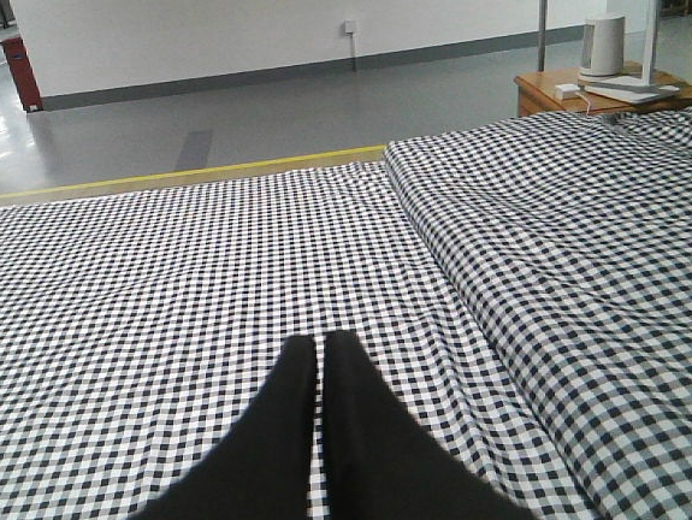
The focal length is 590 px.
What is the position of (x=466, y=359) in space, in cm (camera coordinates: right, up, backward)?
(15.8, -13.0, -80.5)

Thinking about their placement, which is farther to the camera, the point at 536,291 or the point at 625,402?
the point at 536,291

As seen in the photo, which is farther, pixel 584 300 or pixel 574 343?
pixel 584 300

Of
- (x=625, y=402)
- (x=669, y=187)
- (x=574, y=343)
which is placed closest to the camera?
(x=625, y=402)

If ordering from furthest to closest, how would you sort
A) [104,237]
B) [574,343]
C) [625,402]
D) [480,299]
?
[104,237]
[480,299]
[574,343]
[625,402]

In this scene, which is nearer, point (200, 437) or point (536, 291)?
point (200, 437)

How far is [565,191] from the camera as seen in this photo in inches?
41.26

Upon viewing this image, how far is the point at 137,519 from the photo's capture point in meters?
0.062

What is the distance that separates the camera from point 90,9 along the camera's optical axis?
4361 mm

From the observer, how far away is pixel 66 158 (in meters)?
3.589

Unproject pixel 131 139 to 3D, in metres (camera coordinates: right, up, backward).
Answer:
(-1.386, 0.782, -3.770)

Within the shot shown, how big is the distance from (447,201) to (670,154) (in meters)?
0.411

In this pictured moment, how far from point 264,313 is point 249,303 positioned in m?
0.042

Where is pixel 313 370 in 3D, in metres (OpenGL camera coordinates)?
(-0.005, -0.018, -0.099)

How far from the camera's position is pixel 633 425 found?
0.585 m

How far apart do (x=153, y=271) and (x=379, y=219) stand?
44.7 centimetres

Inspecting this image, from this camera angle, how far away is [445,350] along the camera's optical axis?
2.655 feet

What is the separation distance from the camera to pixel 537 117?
1385 mm

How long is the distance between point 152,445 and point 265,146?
277.2 centimetres

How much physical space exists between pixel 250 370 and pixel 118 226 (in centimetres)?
64.6

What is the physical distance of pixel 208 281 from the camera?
104.8 centimetres

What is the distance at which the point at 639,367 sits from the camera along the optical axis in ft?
2.115

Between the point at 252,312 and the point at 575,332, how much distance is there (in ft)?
1.569
